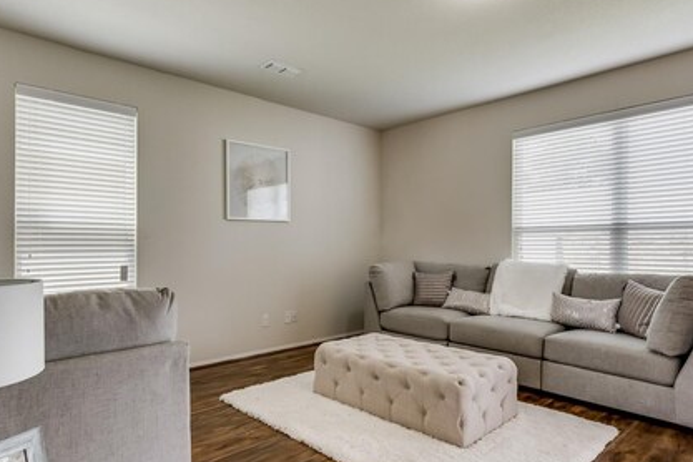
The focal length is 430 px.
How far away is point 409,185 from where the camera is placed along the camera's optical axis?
548cm

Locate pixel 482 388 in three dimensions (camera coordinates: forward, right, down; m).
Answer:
(2.48, 0.75, 0.89)

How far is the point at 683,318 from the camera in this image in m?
2.85

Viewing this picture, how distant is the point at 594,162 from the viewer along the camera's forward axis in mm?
4152

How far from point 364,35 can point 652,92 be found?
242cm

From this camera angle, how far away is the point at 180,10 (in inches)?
106

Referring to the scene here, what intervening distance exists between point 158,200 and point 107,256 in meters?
0.65

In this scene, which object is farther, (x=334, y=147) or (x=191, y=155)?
(x=334, y=147)

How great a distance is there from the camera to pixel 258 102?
14.4 ft

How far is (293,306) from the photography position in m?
4.63

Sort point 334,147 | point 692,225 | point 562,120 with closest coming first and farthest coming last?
point 692,225, point 562,120, point 334,147

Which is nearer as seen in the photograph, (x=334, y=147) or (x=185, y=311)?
(x=185, y=311)

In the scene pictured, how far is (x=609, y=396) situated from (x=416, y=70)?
113 inches

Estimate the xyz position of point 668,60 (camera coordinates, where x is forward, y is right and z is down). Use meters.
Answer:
(3.76, 2.49, -1.32)

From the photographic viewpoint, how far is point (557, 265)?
4.07m

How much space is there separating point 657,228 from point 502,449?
2501 mm

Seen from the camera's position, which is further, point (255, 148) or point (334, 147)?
point (334, 147)

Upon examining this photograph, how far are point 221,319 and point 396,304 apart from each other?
1824 millimetres

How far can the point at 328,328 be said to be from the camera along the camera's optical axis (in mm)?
5001

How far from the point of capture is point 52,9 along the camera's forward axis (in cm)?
257

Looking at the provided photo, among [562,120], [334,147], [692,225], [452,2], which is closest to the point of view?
[452,2]

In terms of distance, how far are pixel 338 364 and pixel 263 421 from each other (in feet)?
2.05

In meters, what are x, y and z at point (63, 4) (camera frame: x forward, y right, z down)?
(2.53, -1.76, -1.41)
